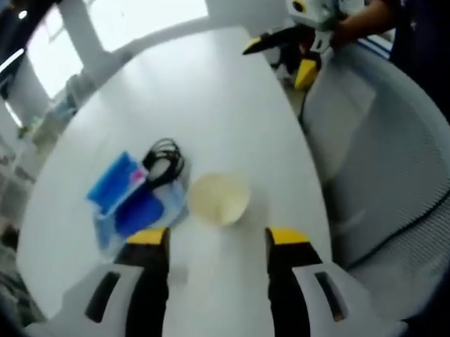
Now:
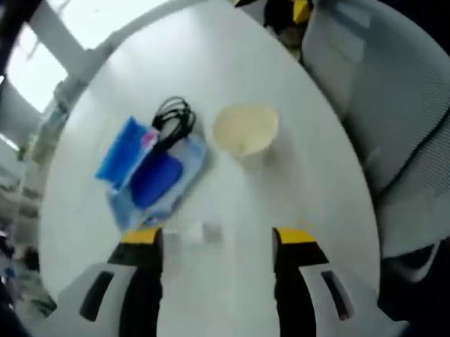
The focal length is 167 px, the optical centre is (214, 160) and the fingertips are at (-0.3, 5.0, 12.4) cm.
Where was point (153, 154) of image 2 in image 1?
[140, 191]
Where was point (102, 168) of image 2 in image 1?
[93, 190]
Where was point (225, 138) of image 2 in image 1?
[200, 202]
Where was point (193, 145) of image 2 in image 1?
[175, 194]
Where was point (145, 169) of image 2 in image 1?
[131, 202]
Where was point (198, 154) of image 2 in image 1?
[178, 204]
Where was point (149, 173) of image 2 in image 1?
[134, 206]
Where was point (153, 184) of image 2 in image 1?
[135, 217]
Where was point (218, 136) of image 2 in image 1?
[194, 200]
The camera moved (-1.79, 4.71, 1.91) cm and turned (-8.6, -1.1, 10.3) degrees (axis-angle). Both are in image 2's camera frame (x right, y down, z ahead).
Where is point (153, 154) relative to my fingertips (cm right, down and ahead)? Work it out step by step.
Match in image 1: (140, 191)
Lens distortion: too large to triangulate
Depth: about 27.1 cm
Right of the camera: about -10.4 cm
Down from the camera: about -1.0 cm
Offset = (right, down, depth) - fingertips = (-10.4, -1.0, 27.1) - (-0.3, 5.0, 12.4) = (-10.1, -6.0, 14.7) cm
Between the fingers? no
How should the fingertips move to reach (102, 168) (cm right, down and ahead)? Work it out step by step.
Match in image 1: (93, 190)
Lens distortion: too large to triangulate
Depth: about 24.2 cm
Right of the camera: about -19.7 cm
Down from the camera: about 1.4 cm
Offset = (right, down, depth) - fingertips = (-19.7, 1.4, 24.2) - (-0.3, 5.0, 12.4) = (-19.4, -3.6, 11.8) cm
Between the fingers? no
